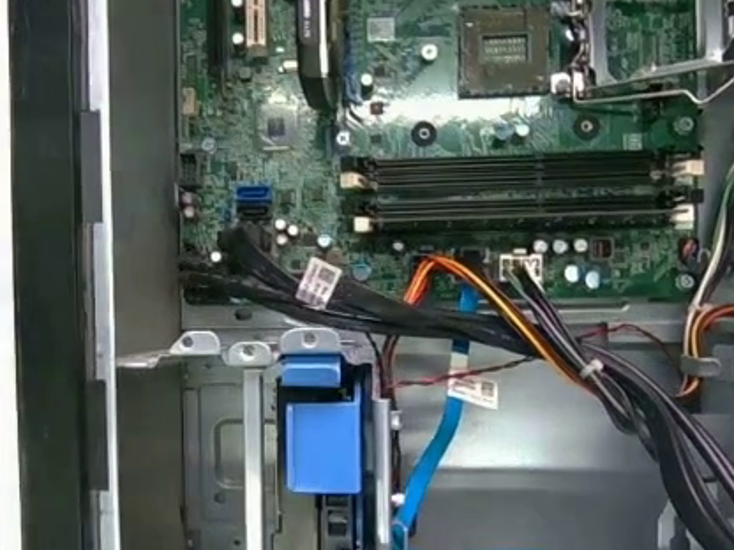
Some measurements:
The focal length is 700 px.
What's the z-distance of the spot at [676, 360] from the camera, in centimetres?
about 34.5 centimetres

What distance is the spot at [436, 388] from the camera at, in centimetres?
about 36.2 centimetres

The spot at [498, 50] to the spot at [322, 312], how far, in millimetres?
about 161 millimetres

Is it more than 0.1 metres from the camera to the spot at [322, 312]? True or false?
true

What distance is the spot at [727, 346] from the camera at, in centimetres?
about 31.5 centimetres

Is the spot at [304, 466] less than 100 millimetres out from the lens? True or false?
false

